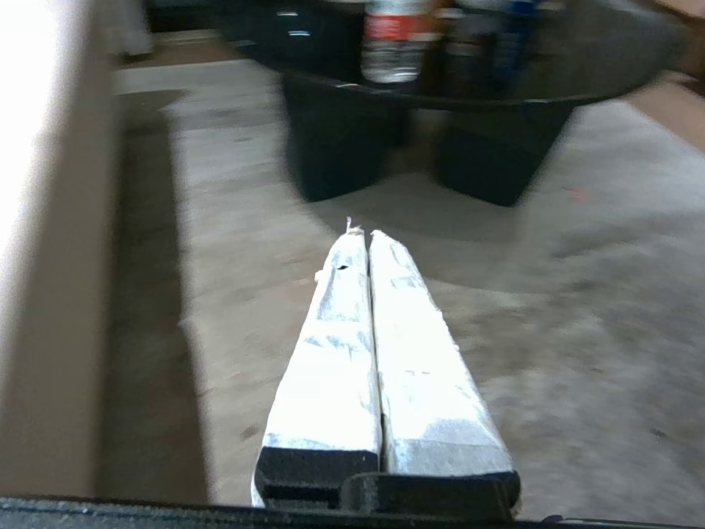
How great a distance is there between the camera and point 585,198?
1261mm

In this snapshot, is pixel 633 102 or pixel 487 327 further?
pixel 633 102

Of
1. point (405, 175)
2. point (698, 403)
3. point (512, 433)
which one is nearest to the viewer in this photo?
point (512, 433)

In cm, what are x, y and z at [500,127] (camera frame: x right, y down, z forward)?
(32.6, -30.4, 109.1)

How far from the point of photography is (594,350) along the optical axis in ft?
3.02

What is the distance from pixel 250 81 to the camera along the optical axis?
5.396ft

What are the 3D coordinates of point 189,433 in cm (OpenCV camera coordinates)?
(-26.8, 27.6, 75.7)

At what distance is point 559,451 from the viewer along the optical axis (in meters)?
0.78

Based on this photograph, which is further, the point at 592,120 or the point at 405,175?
the point at 592,120

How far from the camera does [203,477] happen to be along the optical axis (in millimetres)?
710

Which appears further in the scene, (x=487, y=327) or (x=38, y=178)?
(x=487, y=327)

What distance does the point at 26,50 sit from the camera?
755 millimetres

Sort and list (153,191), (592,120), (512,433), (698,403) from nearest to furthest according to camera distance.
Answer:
(512,433)
(698,403)
(153,191)
(592,120)

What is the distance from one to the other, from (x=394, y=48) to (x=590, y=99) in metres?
0.30

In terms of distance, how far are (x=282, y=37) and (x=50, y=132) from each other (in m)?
0.41

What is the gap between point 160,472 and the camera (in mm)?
711

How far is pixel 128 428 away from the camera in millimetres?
759

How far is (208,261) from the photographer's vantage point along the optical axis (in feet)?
3.37

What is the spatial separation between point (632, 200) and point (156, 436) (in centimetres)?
123.0

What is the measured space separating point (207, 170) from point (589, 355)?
996mm

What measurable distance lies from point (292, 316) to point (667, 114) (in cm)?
148.1

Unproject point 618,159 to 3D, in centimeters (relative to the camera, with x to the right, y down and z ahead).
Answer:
(75.9, -29.9, 142.6)

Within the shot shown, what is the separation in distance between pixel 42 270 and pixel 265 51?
0.49 m
